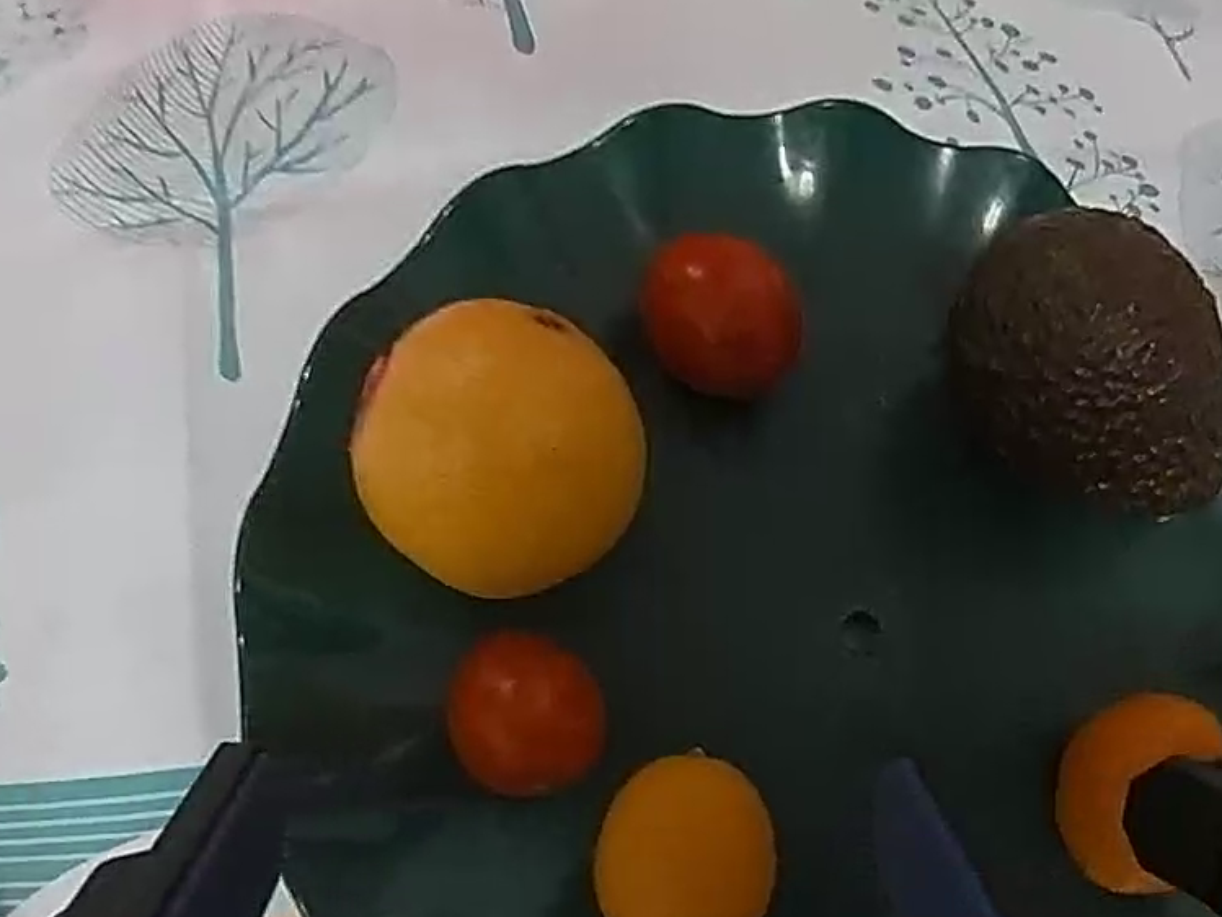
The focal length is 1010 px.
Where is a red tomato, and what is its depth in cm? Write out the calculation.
Location: (526, 705)
Endpoints: (526, 633), (526, 797)
Size in pixels = 797 − 633 = 164 px
Real size ≈ 2.9 cm
Distance from the camera = focal length × real size / size in pixels = 1010 × 2.9 / 164 = 17.9 cm
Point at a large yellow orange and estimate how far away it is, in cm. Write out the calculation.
Location: (498, 447)
Endpoints: (395, 345), (604, 554)
Size in pixels = √((604 − 395)² + (554 − 345)²) = 296 px
Real size ≈ 5.2 cm
Distance from the camera = focal length × real size / size in pixels = 1010 × 5.2 / 296 = 17.7 cm
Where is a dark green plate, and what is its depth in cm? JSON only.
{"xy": [834, 586], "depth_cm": 20.1}
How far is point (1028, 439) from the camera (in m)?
0.184
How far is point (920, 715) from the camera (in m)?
0.192
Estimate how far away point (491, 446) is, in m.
0.164
